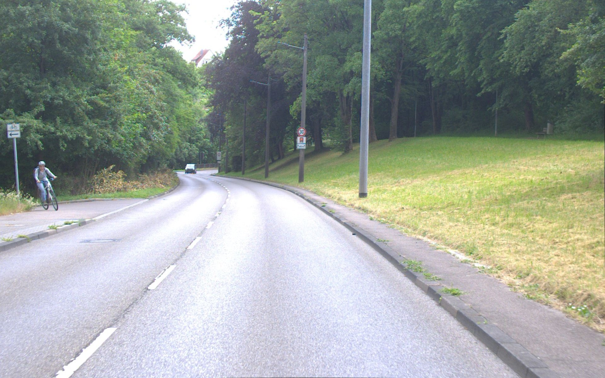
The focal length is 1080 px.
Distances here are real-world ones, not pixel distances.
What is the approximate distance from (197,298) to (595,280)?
176 inches

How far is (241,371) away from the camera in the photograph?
315 inches

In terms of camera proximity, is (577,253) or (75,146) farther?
(75,146)

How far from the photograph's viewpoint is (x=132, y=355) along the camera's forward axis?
867 centimetres

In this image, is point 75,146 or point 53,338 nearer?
point 53,338

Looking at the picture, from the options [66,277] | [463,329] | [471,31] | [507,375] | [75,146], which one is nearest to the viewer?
[507,375]

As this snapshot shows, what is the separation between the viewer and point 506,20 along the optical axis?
2722 inches

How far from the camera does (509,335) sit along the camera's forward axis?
9.27 meters

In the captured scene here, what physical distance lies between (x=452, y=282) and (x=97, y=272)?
16.6 ft

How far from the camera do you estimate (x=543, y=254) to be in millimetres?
15161

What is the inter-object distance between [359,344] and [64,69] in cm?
3971

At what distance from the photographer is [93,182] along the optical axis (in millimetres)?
54150

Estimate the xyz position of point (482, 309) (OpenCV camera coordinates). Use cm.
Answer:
(183, 124, 1082)

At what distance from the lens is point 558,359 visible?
8187 mm

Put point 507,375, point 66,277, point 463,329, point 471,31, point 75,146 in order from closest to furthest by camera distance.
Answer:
1. point 507,375
2. point 463,329
3. point 66,277
4. point 75,146
5. point 471,31

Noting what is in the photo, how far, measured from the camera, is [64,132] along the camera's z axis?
146 feet

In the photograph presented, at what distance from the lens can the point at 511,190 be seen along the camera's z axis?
30092mm

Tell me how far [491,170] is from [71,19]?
18296mm

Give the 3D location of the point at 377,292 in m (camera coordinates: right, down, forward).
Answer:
(0.92, 1.28, 12.93)

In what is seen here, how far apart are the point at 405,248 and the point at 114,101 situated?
2982 cm

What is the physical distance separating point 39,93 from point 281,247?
27224mm

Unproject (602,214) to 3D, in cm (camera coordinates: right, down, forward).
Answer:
(563, 55, 2008)

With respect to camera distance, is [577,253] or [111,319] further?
[577,253]
